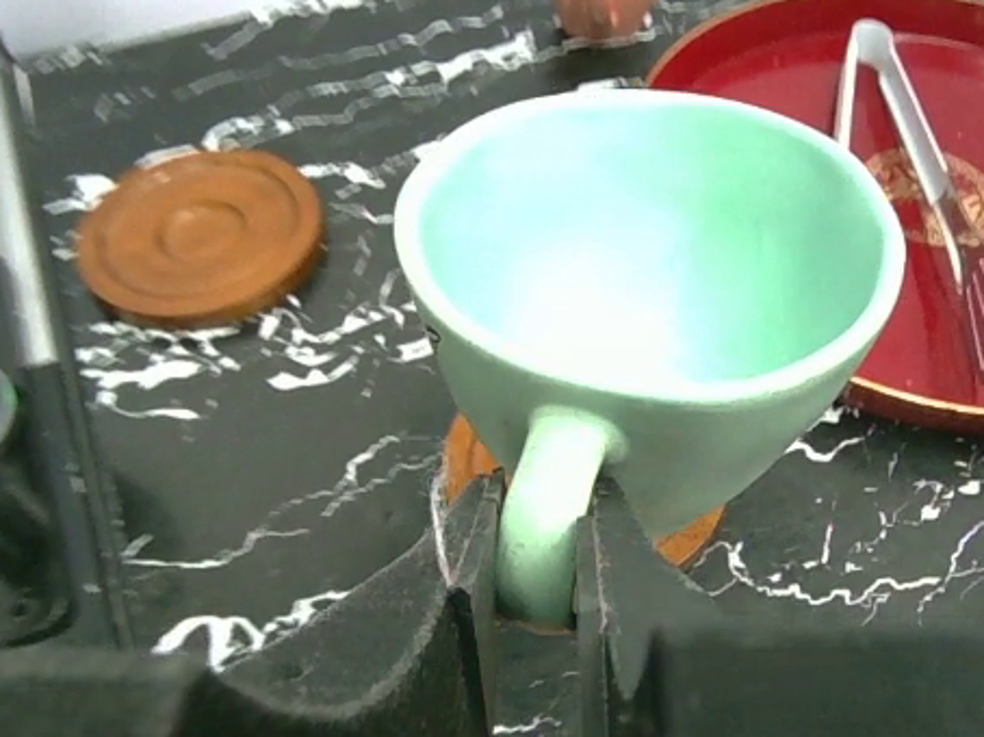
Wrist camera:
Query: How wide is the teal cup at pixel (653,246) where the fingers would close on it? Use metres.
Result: 0.076
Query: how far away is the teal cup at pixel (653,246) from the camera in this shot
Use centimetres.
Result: 19.8
